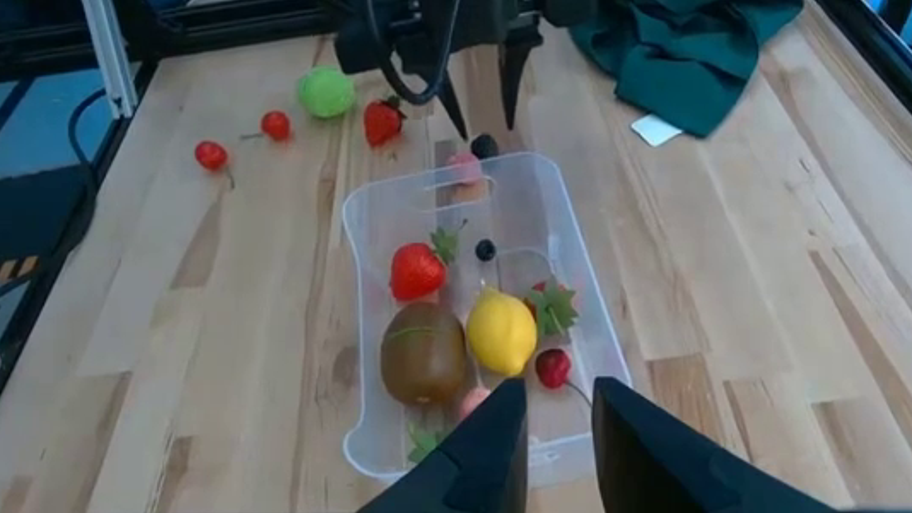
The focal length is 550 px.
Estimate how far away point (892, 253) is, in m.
0.396
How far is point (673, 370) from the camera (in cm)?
35.8
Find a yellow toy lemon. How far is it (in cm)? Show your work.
Pixel: (501, 329)
Endpoints: (469, 316), (534, 349)
Size in the image = sqrt((534 - 469)^2 + (349 - 316)^2) = 73 px
True size ≈ 4.4 cm
Depth = focal length * true size / size in the image = 550 * 4.4 / 73 = 33.2 cm
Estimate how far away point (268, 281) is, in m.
0.427
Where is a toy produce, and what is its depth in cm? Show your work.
Pixel: (422, 349)
Endpoints: (423, 303), (423, 406)
Size in the image = 406 - 303 = 103 px
True size ≈ 6.3 cm
Depth = focal length * true size / size in the image = 550 * 6.3 / 103 = 33.6 cm
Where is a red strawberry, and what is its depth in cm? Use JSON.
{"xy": [385, 117], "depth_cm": 50.6}
